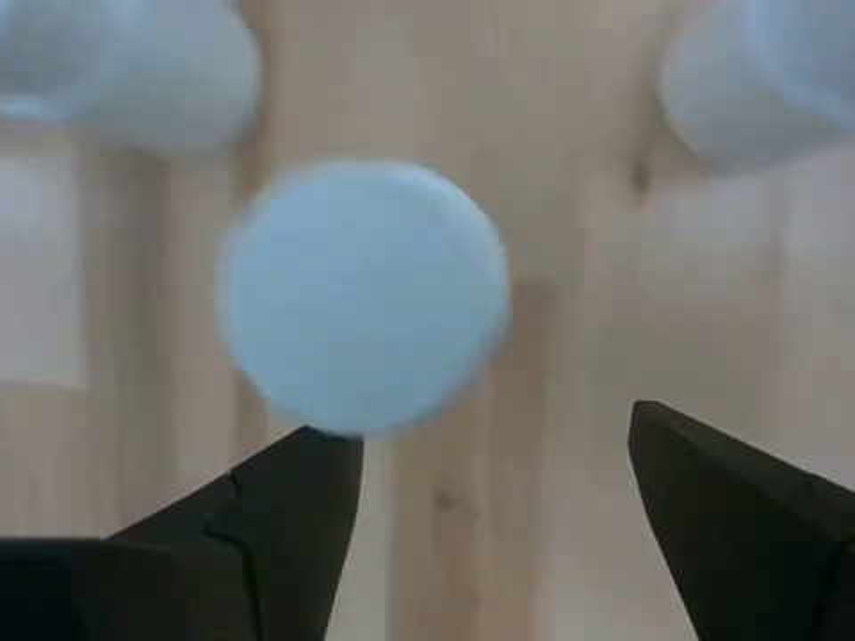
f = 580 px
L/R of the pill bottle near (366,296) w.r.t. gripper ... left
